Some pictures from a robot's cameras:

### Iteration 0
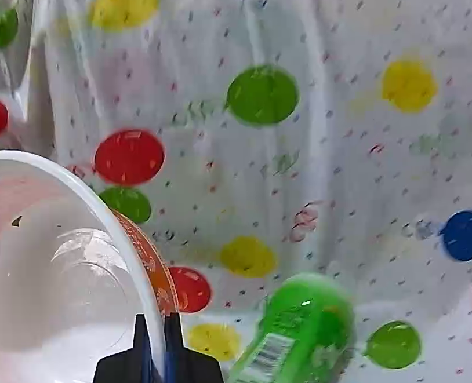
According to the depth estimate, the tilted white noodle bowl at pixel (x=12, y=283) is 5.5 inches from the camera.
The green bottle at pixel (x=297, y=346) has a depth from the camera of 7.9 inches.
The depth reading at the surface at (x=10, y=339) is 5.5 inches.
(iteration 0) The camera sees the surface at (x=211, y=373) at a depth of 3.3 inches.
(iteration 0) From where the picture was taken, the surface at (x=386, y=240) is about 10.8 inches away.

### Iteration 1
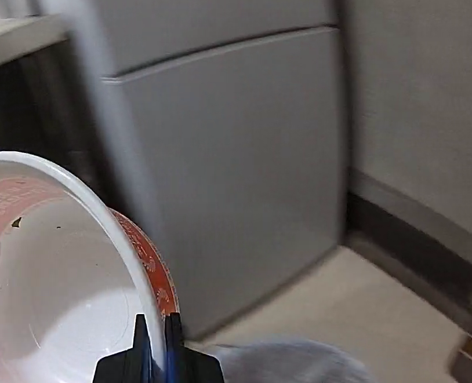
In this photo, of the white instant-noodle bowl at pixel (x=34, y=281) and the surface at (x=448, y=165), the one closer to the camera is the white instant-noodle bowl at pixel (x=34, y=281).
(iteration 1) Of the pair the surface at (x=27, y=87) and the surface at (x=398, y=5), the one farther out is the surface at (x=398, y=5).
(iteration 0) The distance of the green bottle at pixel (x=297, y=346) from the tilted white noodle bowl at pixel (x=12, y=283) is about 6.5 inches.
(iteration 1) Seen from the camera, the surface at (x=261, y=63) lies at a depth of 24.1 inches.
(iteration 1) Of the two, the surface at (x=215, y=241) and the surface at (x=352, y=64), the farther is the surface at (x=352, y=64).
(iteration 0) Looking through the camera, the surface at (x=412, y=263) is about 10.8 inches away.
